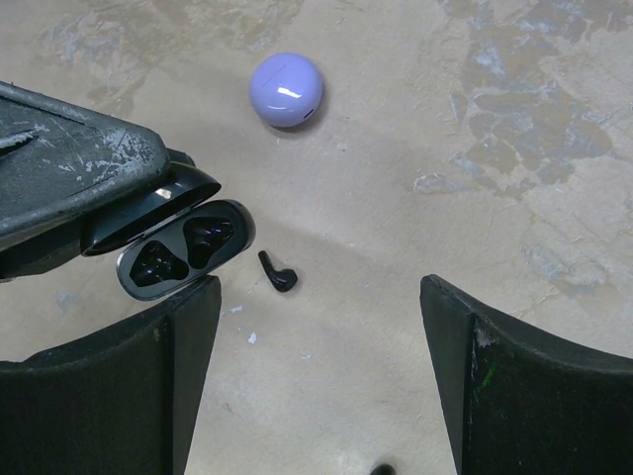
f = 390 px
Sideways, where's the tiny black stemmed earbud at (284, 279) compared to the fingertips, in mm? 23 millimetres to the left
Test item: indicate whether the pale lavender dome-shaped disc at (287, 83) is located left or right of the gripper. left
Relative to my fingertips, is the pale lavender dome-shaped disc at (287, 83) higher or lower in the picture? higher
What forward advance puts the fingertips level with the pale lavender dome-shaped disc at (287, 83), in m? 0.156 metres
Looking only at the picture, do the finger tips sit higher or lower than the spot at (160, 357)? higher
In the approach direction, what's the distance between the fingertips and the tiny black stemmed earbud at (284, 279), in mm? 54 millimetres
